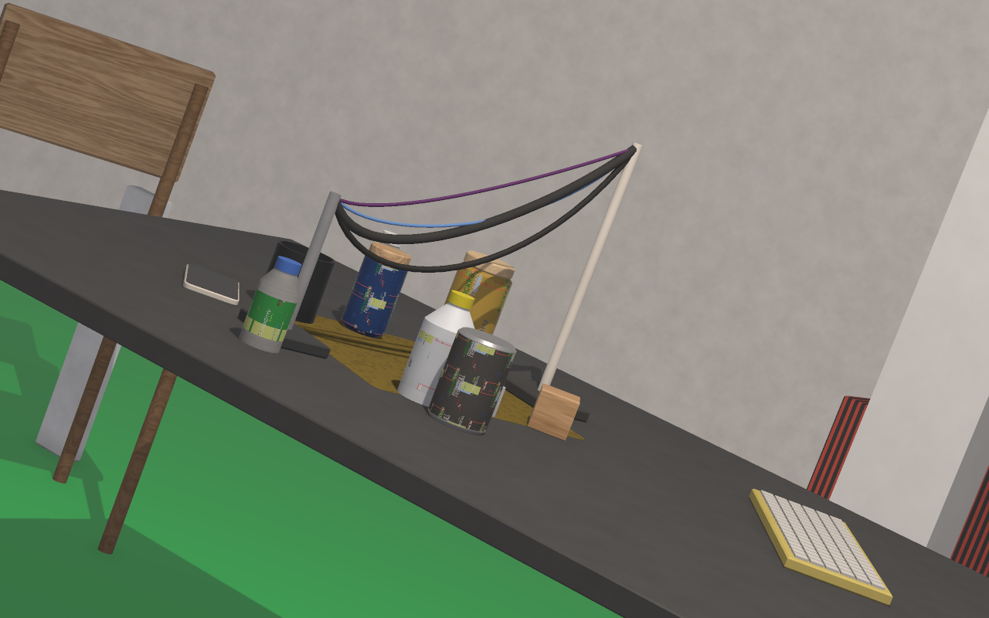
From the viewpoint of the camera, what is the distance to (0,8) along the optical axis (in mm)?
7360

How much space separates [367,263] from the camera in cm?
321.9

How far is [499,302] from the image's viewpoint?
3229 millimetres

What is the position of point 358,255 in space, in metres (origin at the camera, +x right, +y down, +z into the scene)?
(-0.390, -0.154, 6.964)

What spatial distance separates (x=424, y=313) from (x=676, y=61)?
10.373ft

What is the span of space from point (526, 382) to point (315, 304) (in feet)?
1.02

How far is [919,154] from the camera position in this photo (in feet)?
21.05

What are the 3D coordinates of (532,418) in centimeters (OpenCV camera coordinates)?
(4.8, 13.7, 302.2)

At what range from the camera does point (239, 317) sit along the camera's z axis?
300.2 centimetres

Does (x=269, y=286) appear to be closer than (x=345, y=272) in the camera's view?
Yes

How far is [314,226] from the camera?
7010mm

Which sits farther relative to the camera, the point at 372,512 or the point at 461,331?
the point at 372,512

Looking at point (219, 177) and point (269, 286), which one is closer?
point (269, 286)

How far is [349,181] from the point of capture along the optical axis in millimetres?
6972

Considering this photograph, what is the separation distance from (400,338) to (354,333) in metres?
0.11

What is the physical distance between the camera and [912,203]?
6422mm

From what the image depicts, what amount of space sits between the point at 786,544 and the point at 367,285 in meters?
0.71
